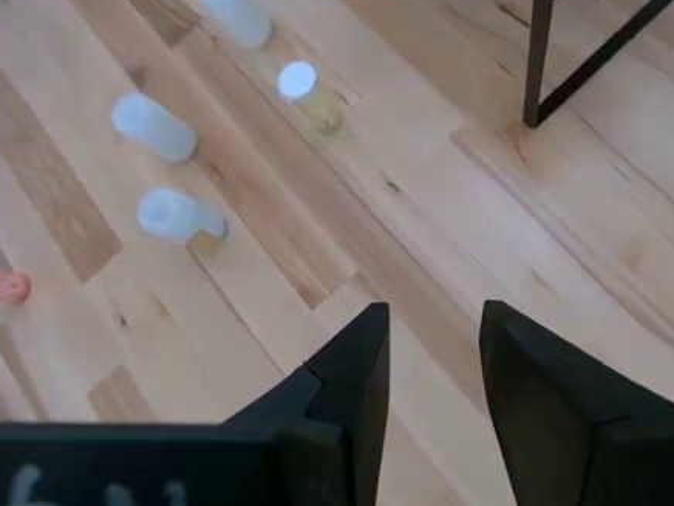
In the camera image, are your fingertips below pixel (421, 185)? Yes.
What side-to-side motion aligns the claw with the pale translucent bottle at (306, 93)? 2.6 inches left, roughly.
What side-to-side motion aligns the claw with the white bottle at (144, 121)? 7.3 inches left, roughly.
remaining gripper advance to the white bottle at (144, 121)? That'd be 10.3 inches.
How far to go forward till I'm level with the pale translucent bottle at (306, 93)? Still 9.5 inches.
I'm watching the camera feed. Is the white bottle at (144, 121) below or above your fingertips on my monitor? In the picture, the white bottle at (144, 121) is above the fingertips.
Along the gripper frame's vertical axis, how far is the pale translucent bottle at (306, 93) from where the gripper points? Target offset 1.2 inches up.
